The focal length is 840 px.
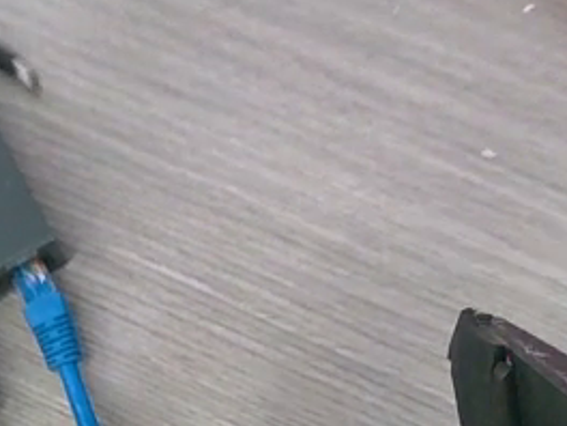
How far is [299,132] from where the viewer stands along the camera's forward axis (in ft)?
0.99

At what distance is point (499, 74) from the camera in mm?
314

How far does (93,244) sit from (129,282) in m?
0.02

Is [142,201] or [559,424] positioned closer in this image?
[559,424]

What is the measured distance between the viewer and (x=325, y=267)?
283 mm

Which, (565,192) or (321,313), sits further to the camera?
(565,192)

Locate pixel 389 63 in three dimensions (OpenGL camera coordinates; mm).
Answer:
(39, 55, -314)

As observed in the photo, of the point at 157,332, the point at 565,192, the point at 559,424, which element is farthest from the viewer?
the point at 565,192

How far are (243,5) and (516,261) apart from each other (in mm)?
137

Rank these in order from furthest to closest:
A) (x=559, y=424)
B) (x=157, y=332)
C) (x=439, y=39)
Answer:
(x=439, y=39) → (x=157, y=332) → (x=559, y=424)

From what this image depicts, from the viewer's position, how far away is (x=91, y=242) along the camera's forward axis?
28.3 centimetres

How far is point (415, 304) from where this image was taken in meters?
0.28

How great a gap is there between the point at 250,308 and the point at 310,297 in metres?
0.02

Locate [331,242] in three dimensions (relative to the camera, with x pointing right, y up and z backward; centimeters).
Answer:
(1.6, -1.0, -28.7)

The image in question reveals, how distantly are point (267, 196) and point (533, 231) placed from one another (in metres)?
0.09

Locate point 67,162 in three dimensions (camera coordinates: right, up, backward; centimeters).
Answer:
(-7.6, 1.8, -29.3)

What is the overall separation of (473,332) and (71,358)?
0.15 metres

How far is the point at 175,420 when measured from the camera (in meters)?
0.26

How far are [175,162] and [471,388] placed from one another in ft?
0.57

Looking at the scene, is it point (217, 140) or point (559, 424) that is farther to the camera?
point (217, 140)

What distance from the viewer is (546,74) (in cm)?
31.5

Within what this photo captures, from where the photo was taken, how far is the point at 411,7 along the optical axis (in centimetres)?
32.3

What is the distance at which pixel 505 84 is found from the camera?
31.2cm
